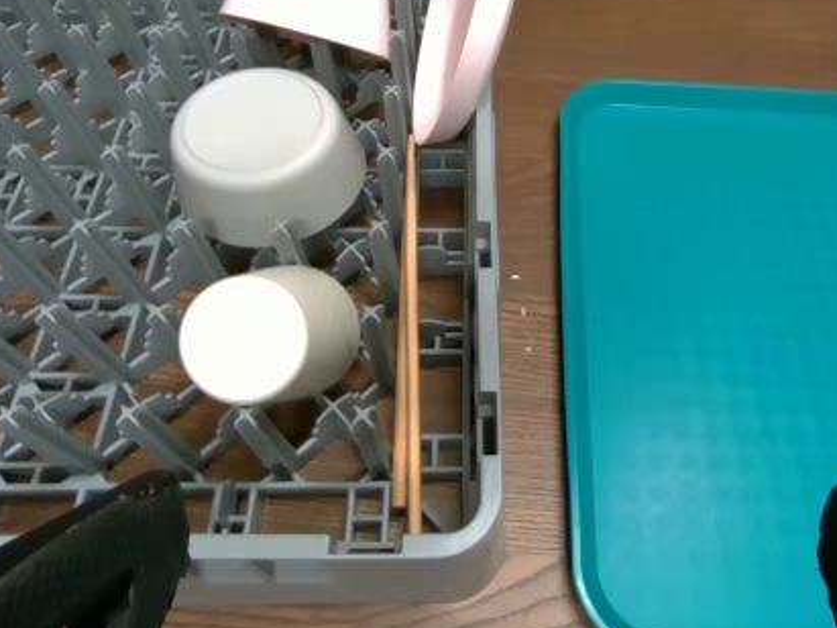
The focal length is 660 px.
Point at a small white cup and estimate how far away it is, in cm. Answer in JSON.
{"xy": [271, 321], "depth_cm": 29.2}
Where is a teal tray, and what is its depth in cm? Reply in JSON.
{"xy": [797, 355], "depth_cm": 43.1}
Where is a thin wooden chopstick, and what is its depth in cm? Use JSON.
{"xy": [412, 176], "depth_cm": 42.1}
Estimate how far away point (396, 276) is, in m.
0.402
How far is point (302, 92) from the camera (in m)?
0.398
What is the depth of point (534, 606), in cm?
34.8
